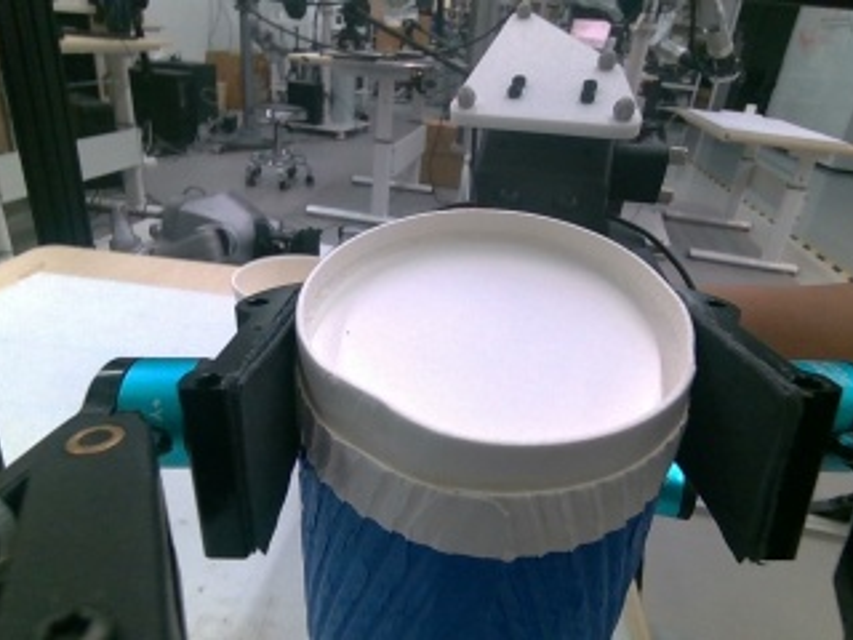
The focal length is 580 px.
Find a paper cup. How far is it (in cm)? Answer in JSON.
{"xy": [494, 334], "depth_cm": 9.1}
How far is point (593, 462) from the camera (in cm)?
6.9
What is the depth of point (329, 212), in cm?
278.8
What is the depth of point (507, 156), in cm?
17.2
